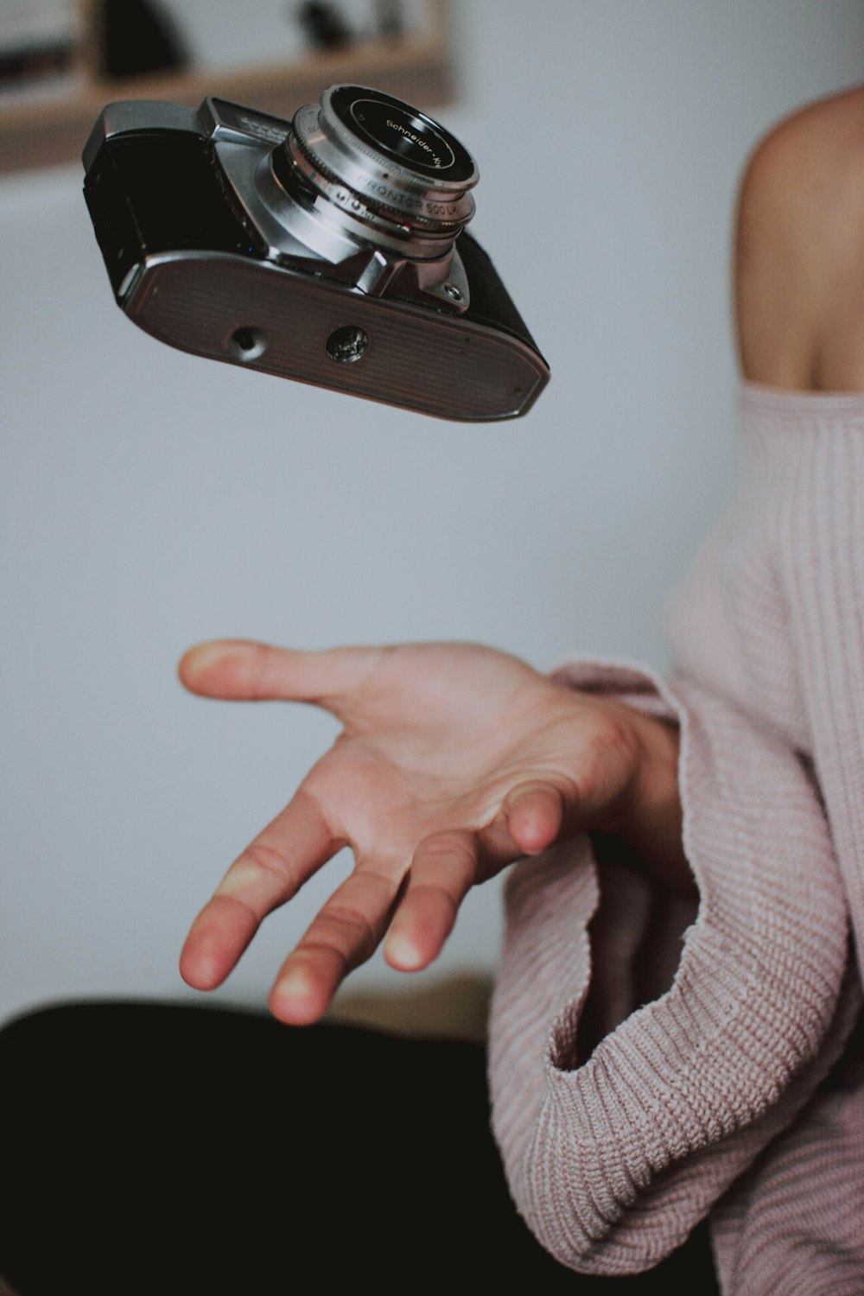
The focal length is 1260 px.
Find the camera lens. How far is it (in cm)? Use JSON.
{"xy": [378, 171], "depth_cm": 29.8}
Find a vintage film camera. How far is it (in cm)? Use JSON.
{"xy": [310, 249], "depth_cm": 29.5}
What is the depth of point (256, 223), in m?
0.30
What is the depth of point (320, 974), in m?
0.35
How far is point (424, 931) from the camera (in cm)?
35.2
